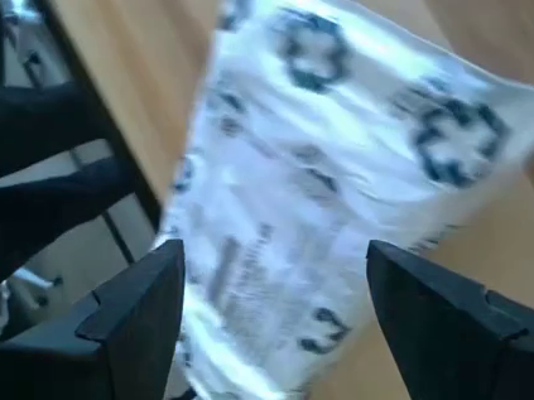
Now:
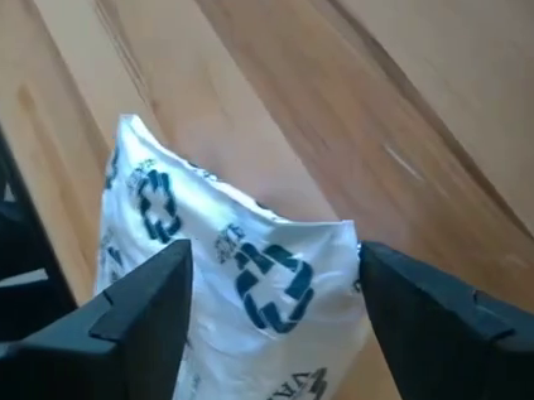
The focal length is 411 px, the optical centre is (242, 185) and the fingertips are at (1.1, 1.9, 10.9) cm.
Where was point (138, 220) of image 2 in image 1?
[280, 66]
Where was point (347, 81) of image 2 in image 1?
out of view
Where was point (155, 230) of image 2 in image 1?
[306, 78]
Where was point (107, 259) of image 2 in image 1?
[221, 106]
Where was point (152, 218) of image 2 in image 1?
[302, 66]
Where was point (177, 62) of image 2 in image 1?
out of view
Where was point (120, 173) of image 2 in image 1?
[255, 14]
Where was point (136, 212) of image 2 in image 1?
[279, 58]
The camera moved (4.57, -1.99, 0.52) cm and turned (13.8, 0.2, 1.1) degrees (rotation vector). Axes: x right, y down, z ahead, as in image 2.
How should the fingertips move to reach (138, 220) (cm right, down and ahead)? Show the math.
In image 1: (280, 66)
Lens distortion: small
Corrected for the turn = (280, 66) rotated by (-13.8, -0.2, -1.1) degrees = (276, 168)
Shift in x = 276 − 138 = 138 px
Pixels from centre = 276 − 242 = 34 px
Depth = (focal length × move right − pixels from centre × move ahead) / shift = (411 × 4.57 − 34 × 0.52) / 138 = (1878.27 − 17.68) / 138 = 1860.59 / 138 = 13.5 cm
Right of the camera = (x − centre x) × depth / focal length = (138 − 242) × 13.5 / 411 = -3.4 cm
Down from the camera = (y − centre y) × depth / focal length = (220 − 185) × 13.5 / 411 = 1.1 cm
From the fingertips = (right, down, depth) − fingertips = (-3.4, 1.1, 13.5) − (1.1, 1.9, 10.9) = (-4.5, -0.8, 2.6) cm
Would closing now pinch that exact spot? no
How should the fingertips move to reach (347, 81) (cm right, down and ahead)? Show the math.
In image 1: out of view, so can't triangulate
Depth by eye ≈ 13.1 cm
Right of the camera = (x − centre x) × depth / focal length = (347 − 242) × 13.1 / 411 = 3.3 cm
Down from the camera = (y − centre y) × depth / focal length = (81 − 185) × 13.1 / 411 = -3.3 cm
From the fingertips = (right, down, depth) − fingertips = (3.3, -3.3, 13.1) − (1.1, 1.9, 10.9) = (2.2, -5.2, 2.2) cm
Would closing now pinch that exact spot? no
